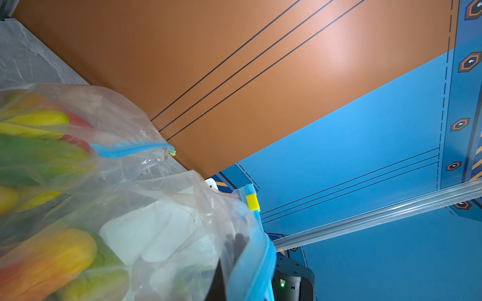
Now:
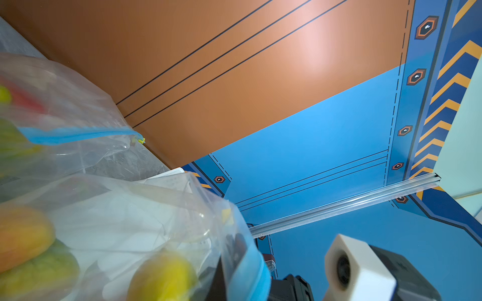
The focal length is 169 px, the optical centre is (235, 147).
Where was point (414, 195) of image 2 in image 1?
[479, 199]
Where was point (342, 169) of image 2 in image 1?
[382, 173]
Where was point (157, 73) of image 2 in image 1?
[185, 89]
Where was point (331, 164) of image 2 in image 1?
[368, 168]
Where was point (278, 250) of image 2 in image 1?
[314, 262]
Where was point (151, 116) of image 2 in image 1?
[180, 129]
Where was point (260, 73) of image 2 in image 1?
[285, 78]
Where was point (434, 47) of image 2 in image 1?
out of view
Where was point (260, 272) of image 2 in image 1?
on the gripper
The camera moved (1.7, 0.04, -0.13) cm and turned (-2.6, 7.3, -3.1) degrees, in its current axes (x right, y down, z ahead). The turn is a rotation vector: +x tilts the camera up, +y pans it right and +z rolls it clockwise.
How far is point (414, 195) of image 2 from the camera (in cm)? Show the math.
In image 1: (479, 199)
Lens distortion: small
Without the rotation = (479, 199) rotated by (2.6, -7.3, 3.1) degrees = (418, 194)
Parallax in x = 418 - 414 = 4 px, too small to triangulate
Estimated depth ≈ 74.9 cm
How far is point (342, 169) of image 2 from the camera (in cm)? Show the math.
In image 1: (382, 173)
Lens distortion: small
Without the rotation = (382, 173) rotated by (2.6, -7.3, 3.1) degrees = (346, 170)
Parallax in x = 346 - 342 = 4 px, too small to triangulate
Estimated depth ≈ 70.1 cm
